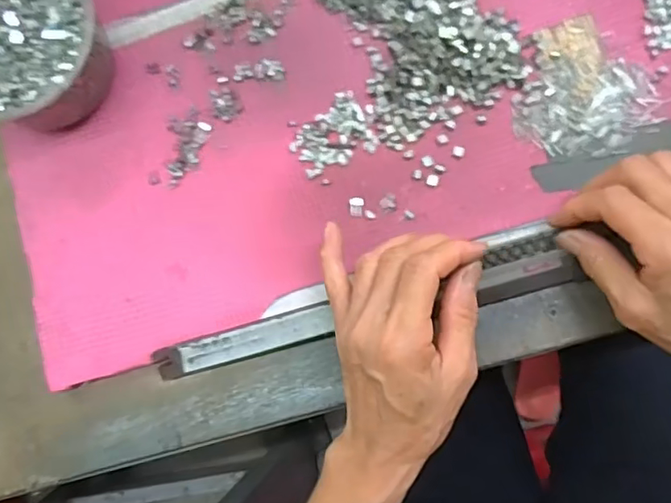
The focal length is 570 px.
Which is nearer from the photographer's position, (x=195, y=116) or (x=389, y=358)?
(x=389, y=358)

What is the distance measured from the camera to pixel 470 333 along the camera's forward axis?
30.4cm

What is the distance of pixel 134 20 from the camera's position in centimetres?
43.0

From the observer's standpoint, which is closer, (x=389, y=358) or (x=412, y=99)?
(x=389, y=358)

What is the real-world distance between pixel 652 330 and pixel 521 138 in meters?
0.14

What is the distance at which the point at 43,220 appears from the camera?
0.41 metres

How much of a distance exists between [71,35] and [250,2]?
11.6cm

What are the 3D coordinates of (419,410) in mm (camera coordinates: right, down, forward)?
(44, 83, 287)

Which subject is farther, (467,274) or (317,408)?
(317,408)

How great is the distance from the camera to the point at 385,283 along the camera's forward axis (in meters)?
0.30

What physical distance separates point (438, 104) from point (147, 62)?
0.20 metres

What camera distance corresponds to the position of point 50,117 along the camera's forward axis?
390mm

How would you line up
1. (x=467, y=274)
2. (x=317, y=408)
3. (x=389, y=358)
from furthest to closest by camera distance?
(x=317, y=408)
(x=467, y=274)
(x=389, y=358)

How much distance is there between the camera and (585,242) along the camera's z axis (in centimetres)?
31.9

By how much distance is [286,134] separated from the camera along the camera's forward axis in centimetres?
39.4

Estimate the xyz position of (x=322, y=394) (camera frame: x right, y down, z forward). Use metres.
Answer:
(-0.008, 0.094, 0.364)

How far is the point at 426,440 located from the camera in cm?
29.5

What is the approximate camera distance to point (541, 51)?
1.227ft

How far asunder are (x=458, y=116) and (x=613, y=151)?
98mm

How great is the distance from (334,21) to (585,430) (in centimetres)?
39.3

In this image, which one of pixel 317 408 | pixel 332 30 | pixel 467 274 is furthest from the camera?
pixel 332 30

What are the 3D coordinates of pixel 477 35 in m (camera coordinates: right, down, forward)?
(0.089, -0.132, 0.370)

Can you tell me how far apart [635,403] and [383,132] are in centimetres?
30.2
